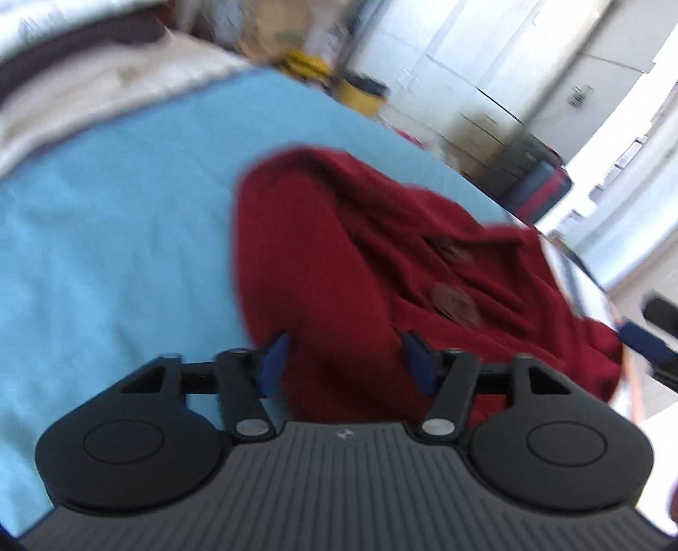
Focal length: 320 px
Query: 9.1 cm — is the spot at pixel (108, 194) closer than that to the camera? Answer yes or no.
Result: no
Query: Can you tell me whether the spot at pixel (482, 113) or the crumpled red garment at (381, 263) is closer to the camera? Tell me briefly.
Result: The crumpled red garment at (381, 263), I think.
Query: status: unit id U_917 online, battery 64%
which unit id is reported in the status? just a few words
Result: unit id U_917
Query: Compute the depth of the spot at pixel (435, 177) in camera coordinates. Answer in a sentence.
Result: It's 44.4 cm away.
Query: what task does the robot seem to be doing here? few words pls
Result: handling a garment, maybe folding it
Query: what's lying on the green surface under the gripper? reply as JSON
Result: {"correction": "the surface is blue, not green", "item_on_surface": "crumpled dark red garment"}
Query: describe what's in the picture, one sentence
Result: A black gripper is over a crumpled dark red garment with big buttons on a blue surface, with stacked fabric at the upper left and pale cabinets in the blurry background.
